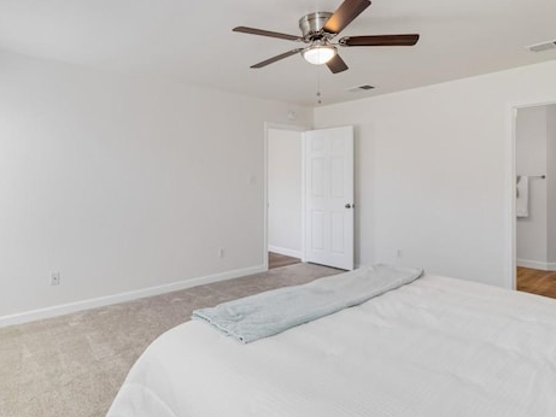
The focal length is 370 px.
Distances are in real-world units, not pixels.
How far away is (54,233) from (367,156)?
12.9ft

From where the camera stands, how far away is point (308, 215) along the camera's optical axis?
5699mm

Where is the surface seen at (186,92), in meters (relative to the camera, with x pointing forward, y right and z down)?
(4.21, -1.09, -1.37)

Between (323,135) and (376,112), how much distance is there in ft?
2.60

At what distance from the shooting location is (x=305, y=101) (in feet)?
17.3

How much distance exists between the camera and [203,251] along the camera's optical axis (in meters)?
4.49

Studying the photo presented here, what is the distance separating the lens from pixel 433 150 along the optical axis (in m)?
4.56

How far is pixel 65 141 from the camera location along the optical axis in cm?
334

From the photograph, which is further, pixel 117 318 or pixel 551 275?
pixel 551 275

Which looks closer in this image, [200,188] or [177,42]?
[177,42]

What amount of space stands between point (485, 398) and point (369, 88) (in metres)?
3.98

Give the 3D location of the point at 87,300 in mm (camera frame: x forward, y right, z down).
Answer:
(3542, -1902, 917)

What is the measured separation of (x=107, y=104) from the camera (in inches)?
142

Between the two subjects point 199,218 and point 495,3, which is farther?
point 199,218

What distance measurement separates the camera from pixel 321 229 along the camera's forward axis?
18.2 ft

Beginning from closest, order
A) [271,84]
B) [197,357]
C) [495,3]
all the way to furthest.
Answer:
[197,357] → [495,3] → [271,84]

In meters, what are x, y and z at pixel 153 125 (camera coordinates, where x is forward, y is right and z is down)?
(3.96, -1.39, -0.92)

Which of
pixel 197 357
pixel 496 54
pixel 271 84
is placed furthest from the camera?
pixel 271 84

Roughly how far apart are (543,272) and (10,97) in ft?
22.3

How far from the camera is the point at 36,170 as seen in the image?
126 inches

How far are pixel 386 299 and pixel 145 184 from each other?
2822 millimetres

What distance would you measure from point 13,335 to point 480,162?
484 cm

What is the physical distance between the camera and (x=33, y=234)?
3201mm
